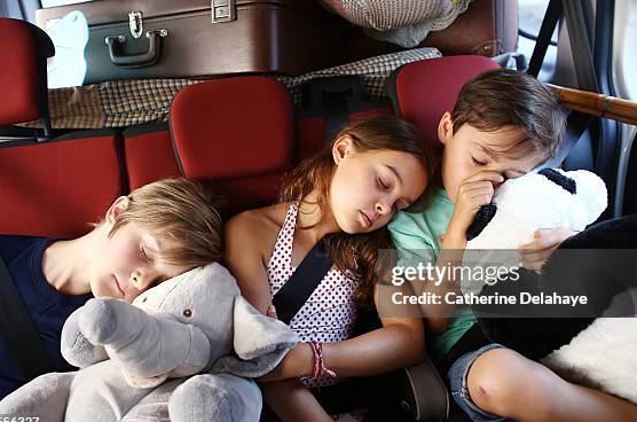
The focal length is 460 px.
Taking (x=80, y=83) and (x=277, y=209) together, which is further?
(x=80, y=83)

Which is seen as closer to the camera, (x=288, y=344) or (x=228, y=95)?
(x=288, y=344)

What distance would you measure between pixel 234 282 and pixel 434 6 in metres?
1.09

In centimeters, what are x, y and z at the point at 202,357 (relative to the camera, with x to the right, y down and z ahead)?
(-20, 26, 80)

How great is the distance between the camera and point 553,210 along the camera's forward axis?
2.64 feet

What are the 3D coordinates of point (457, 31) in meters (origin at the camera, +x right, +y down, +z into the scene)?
(0.50, -0.64, 1.63)

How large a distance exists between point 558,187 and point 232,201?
761 millimetres

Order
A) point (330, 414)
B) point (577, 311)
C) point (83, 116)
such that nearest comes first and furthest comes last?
point (577, 311) < point (330, 414) < point (83, 116)

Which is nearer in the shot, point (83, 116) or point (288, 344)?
point (288, 344)

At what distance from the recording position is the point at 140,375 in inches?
28.8

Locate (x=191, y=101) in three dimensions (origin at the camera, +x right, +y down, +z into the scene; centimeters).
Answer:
(-32, -27, 114)

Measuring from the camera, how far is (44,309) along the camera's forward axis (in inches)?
42.4

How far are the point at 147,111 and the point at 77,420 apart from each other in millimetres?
940

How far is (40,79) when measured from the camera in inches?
45.4

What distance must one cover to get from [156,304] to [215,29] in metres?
0.90

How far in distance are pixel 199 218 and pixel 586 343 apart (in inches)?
31.1

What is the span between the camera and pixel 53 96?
1.38m

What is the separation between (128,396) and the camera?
0.77m

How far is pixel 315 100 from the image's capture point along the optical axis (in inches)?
51.0

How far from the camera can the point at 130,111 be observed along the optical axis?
1416mm

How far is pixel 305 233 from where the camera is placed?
115cm

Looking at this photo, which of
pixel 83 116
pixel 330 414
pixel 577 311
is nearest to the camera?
pixel 577 311

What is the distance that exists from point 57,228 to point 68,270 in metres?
0.18
